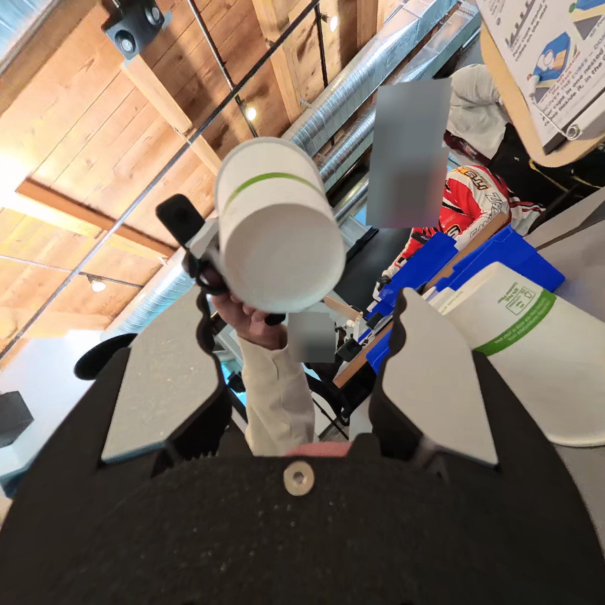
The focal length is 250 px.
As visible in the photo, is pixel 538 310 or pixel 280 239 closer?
pixel 280 239

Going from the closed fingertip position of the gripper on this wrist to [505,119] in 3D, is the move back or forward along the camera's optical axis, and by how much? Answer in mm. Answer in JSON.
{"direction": "forward", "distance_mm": 1095}

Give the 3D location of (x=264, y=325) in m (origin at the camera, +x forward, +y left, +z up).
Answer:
(0.335, 0.050, -0.031)

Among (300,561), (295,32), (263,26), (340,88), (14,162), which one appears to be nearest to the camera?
(300,561)

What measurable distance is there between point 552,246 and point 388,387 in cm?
64.0

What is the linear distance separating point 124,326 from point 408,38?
15.751ft

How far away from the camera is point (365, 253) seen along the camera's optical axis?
422.5 centimetres

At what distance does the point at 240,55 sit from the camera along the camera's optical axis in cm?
244.1

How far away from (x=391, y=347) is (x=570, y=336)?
14.2 cm

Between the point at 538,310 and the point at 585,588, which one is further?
the point at 538,310

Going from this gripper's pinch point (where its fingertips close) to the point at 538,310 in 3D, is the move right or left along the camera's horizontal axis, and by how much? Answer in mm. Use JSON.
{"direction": "right", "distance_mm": 152}

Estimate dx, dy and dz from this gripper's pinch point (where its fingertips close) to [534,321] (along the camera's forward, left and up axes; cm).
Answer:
(1.8, -14.8, -2.2)

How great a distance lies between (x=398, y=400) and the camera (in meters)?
0.068

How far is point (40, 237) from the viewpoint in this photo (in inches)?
89.13

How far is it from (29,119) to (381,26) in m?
3.779

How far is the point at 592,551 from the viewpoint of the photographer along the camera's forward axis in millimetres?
44

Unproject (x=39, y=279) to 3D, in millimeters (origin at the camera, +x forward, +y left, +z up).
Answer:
(2530, 2624, 228)

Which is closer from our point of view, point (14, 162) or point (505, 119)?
point (505, 119)

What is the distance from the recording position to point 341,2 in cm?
273.5

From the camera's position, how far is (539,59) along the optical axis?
10.56 inches

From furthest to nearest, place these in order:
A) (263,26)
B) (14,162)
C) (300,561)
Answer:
(263,26), (14,162), (300,561)

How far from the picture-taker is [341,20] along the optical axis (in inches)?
113.80

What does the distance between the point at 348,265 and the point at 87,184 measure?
133.99 inches

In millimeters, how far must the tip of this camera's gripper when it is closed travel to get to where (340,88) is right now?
3709

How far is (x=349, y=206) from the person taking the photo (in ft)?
16.109

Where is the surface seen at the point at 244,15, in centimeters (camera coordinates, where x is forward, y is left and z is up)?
(223.8, 50.7, 252.9)

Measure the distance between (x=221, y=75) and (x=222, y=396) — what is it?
130.66 inches
